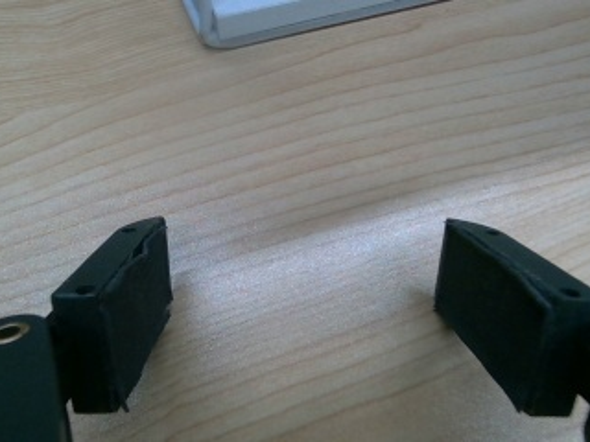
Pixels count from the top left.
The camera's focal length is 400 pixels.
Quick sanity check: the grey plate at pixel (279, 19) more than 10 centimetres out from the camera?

Yes

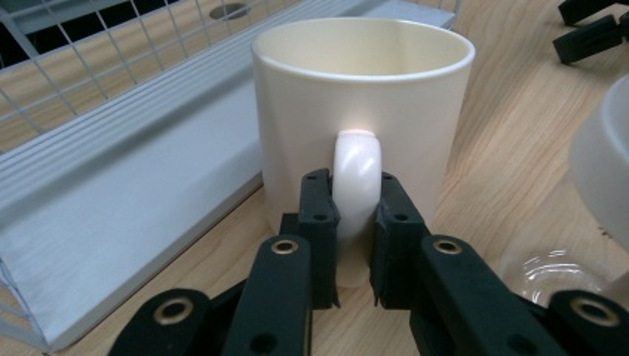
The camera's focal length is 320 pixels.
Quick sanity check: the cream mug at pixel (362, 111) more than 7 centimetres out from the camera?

Yes

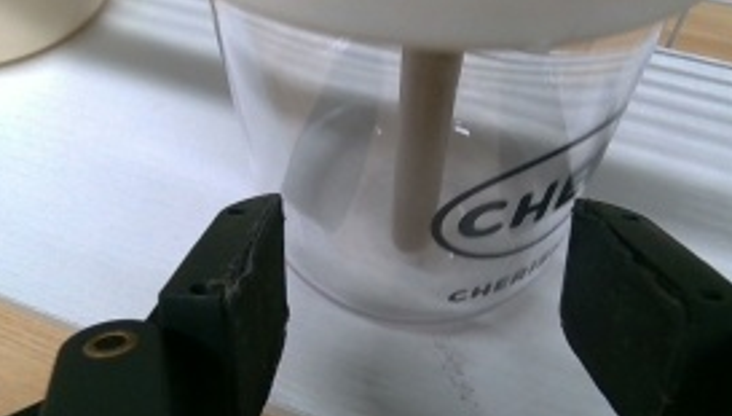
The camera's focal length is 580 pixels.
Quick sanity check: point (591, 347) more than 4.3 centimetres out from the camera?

Yes

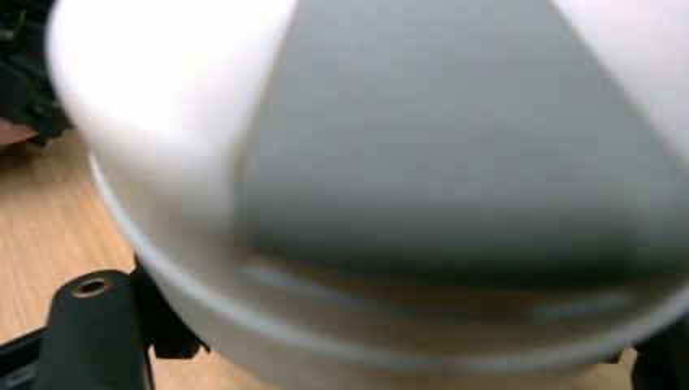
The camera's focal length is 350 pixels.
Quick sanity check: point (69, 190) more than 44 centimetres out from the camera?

No

